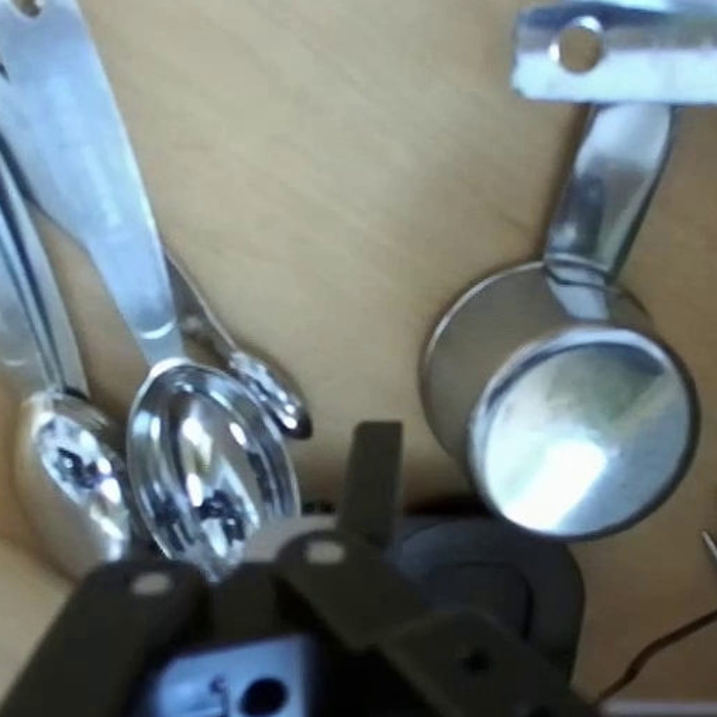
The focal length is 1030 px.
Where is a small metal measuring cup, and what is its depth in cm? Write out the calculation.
Position in the image: (554, 382)
Opposite edges: (430, 335), (648, 318)
Size in the image = sqrt((648 - 430)^2 + (335 - 318)^2) = 219 px
Physical size: about 4.5 cm
Depth = focal length * physical size / size in the image = 1030 * 4.5 / 219 = 21.2 cm
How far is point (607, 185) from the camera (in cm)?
21.2
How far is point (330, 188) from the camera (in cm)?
20.6
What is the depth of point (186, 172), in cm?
20.0
